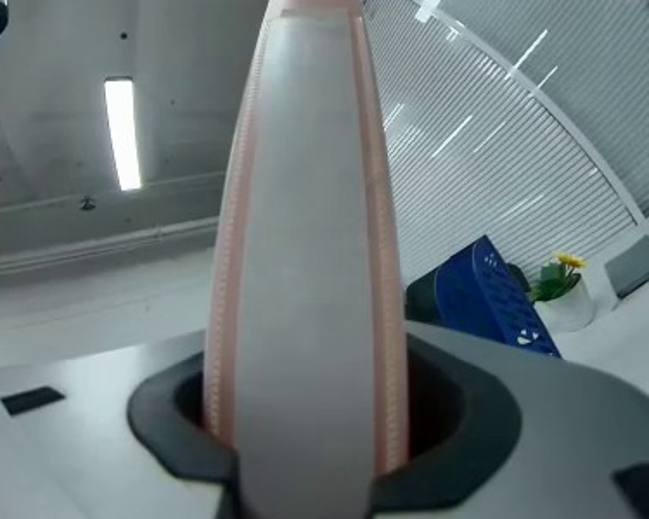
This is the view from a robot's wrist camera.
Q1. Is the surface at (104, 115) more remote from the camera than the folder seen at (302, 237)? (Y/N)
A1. Y.

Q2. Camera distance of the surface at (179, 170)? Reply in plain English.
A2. The surface at (179, 170) sits 302.2cm from the camera.

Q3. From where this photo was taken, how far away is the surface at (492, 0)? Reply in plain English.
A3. The camera sees the surface at (492, 0) at a depth of 56.1cm.

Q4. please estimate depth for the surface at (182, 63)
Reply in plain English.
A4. In this image, the depth of the surface at (182, 63) is roughly 181.9cm.

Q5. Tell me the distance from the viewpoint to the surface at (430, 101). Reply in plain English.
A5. The surface at (430, 101) has a depth from the camera of 93.9cm.

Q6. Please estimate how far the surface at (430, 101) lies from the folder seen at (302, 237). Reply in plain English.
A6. The 3D distance between the surface at (430, 101) and the folder seen at (302, 237) comes to 118.4cm.

